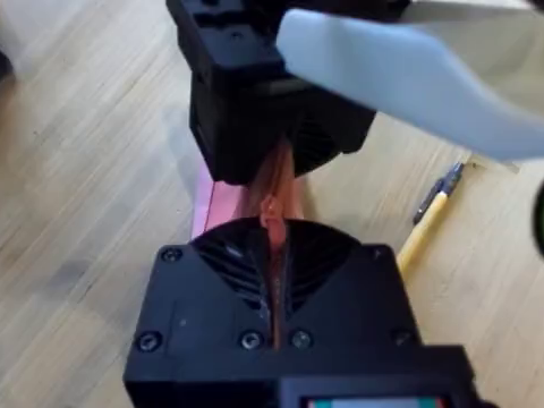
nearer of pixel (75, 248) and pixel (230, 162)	pixel (230, 162)
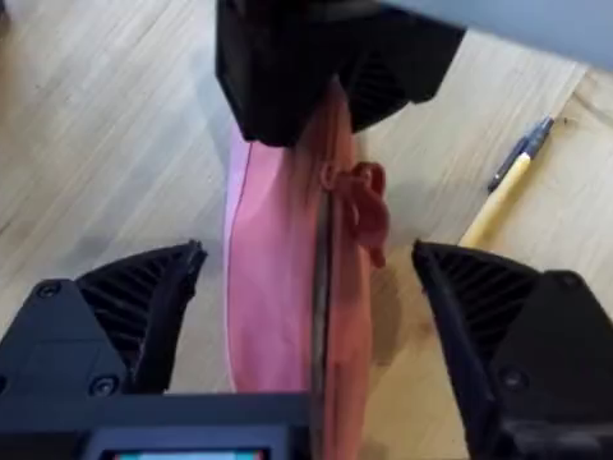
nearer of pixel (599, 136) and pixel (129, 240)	pixel (129, 240)
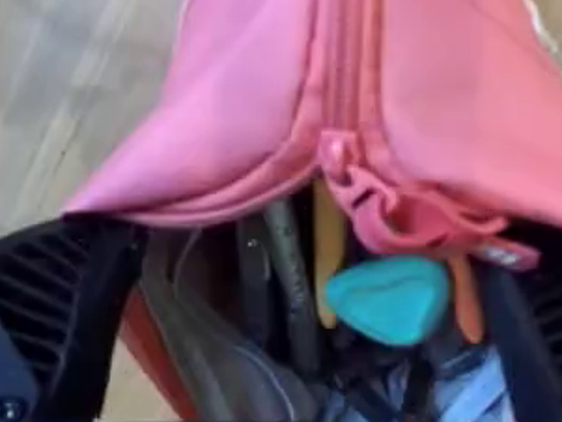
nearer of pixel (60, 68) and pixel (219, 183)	pixel (219, 183)
